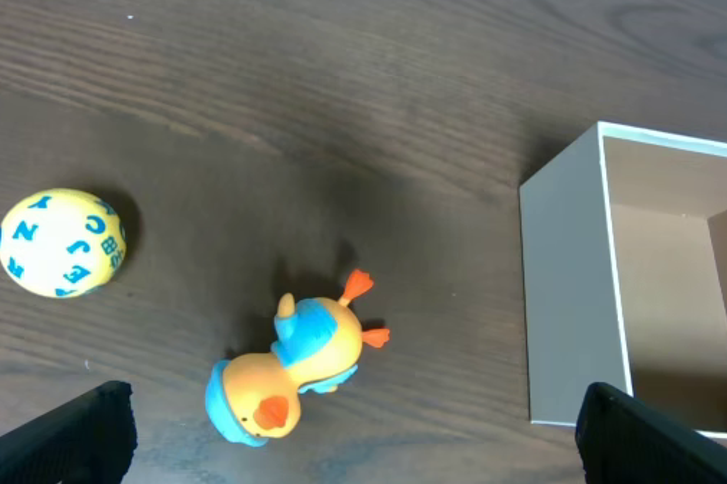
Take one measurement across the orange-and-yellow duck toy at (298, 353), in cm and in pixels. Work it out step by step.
Real size ≈ 12.4 cm
Endpoints: (219, 429), (373, 283)
Apparent size = √((373 − 219)² + (429 − 283)²) = 212 px
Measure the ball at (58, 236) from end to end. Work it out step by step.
Real size ≈ 6.2 cm
Endpoints: (36, 193), (86, 292)
Apparent size = √((86 − 36)² + (292 − 193)²) = 111 px
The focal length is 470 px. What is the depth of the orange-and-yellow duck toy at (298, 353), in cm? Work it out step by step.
Depth = focal length × real size / apparent size = 470 × 12.4 / 212 = 27.5 cm
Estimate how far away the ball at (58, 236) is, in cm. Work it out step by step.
Depth = focal length × real size / apparent size = 470 × 6.2 / 111 = 26.3 cm
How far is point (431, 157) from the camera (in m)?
0.385
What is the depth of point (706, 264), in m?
0.394
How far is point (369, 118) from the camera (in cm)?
38.5
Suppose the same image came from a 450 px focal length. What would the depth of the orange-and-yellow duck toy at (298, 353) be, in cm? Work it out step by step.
Depth = focal length × real size / apparent size = 450 × 12.4 / 212 = 26.3 cm
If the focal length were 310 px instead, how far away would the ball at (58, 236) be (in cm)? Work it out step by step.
Depth = focal length × real size / apparent size = 310 × 6.2 / 111 = 17.3 cm
